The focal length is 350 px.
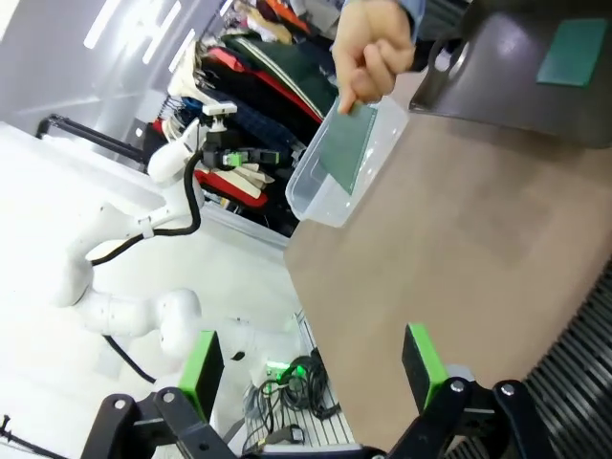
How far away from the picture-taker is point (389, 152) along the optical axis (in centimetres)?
69.7

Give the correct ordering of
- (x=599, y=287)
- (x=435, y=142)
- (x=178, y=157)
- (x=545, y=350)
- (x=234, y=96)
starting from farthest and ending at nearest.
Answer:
(x=234, y=96)
(x=178, y=157)
(x=435, y=142)
(x=545, y=350)
(x=599, y=287)

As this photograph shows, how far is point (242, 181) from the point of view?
6.451 ft

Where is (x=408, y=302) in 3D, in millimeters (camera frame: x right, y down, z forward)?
(152, 98, 495)

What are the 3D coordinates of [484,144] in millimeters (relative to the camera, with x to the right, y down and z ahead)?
(272, -141, 469)

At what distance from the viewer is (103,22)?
7.561 ft

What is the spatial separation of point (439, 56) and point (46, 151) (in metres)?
2.03

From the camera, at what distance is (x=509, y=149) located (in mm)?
423

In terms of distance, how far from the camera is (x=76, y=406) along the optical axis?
7.093 ft

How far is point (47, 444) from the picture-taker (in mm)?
2124

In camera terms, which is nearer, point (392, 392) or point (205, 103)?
point (392, 392)

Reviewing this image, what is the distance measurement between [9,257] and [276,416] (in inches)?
74.70

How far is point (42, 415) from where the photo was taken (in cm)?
205.2

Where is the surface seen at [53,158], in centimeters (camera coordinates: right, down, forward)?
(-142.9, -44.3, 154.7)

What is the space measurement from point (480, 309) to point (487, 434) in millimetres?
330

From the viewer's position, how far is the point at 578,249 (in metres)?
0.29

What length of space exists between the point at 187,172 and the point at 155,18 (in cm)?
429.8

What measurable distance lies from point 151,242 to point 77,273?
3.880 feet

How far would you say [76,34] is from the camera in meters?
2.01

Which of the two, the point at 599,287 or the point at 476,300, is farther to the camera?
the point at 476,300

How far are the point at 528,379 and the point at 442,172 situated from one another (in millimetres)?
362

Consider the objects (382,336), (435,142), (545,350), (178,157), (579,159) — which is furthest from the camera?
(178,157)

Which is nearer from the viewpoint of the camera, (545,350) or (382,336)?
(545,350)
